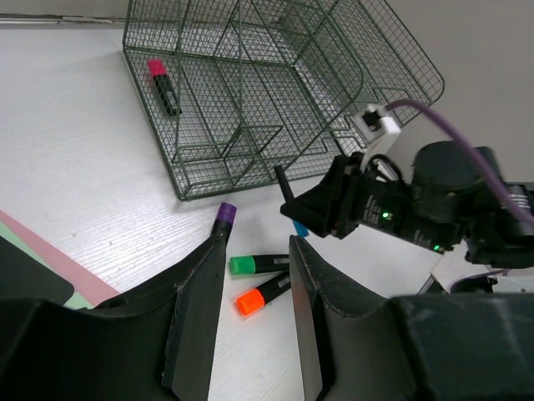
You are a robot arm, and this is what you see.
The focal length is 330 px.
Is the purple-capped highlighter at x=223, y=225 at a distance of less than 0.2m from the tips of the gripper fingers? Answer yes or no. no
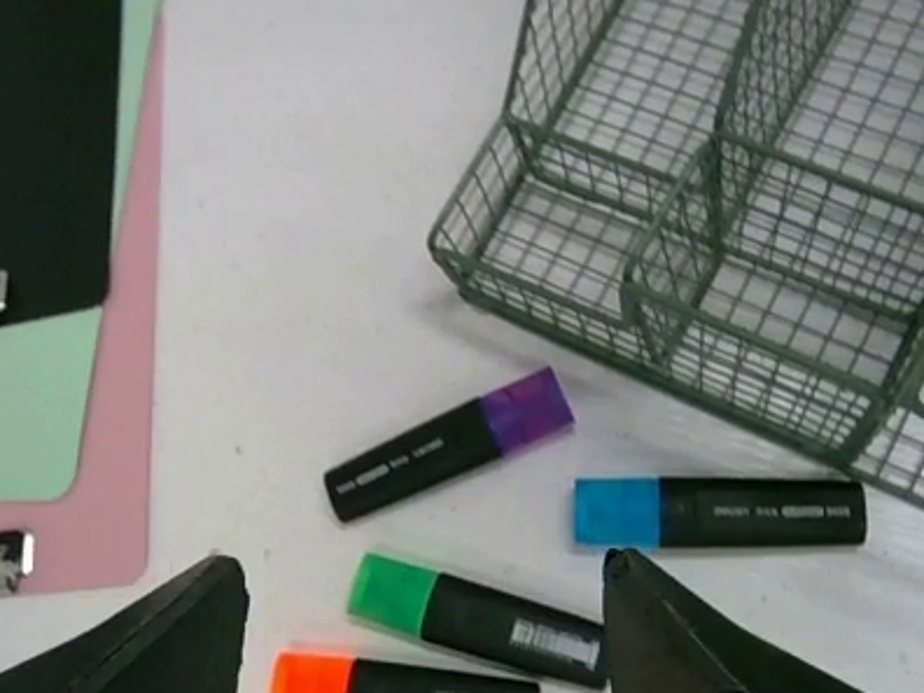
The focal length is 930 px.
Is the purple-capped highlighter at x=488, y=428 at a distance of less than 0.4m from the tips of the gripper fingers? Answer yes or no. yes
